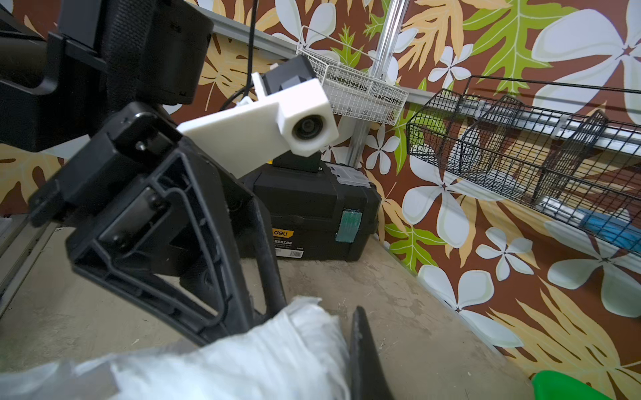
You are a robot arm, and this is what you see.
- Is the separation between point (470, 292) and the camera under 100 centimeters?
A) Yes B) No
- A
- Is the gap between the camera and point (465, 44) smaller than 80 centimeters?
A) Yes B) No
- A
- How far off is point (566, 357) from point (470, 292)?
A) 15.9 centimeters B) 32.0 centimeters
- A
- What is the depth value of point (498, 279)?
A) 21.2 centimeters B) 46.4 centimeters
- B
- Taking depth into account, what's the distance between point (254, 108) and point (465, 44)?
A) 58.8 centimeters B) 30.8 centimeters
- A
- closest to cam between point (566, 357) and point (254, 108)?
A) point (254, 108) B) point (566, 357)
- A
